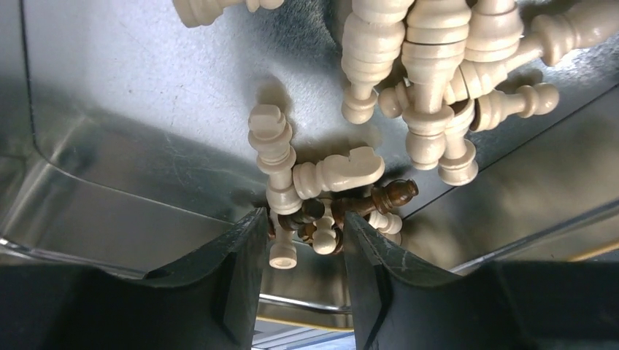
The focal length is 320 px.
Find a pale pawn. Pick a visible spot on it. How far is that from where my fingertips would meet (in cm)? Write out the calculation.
Where the fingertips would meet: at (302, 215), depth ≈ 14.9 cm
Pale pawn: at (533, 101), depth ≈ 10.5 cm
Ahead = object depth - fingertip depth = 10.5 - 14.9 = -4.4 cm
Right of the fingertips ≈ 7.9 cm
Down from the fingertips ≈ -4.3 cm
Distance = sqrt(ahead^2 + right^2 + down^2) = sqrt((-4.4)^2 + 7.9^2 + (-4.3)^2) = 10.0 cm
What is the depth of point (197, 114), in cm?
12.4
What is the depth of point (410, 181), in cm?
14.7
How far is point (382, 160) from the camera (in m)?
0.13
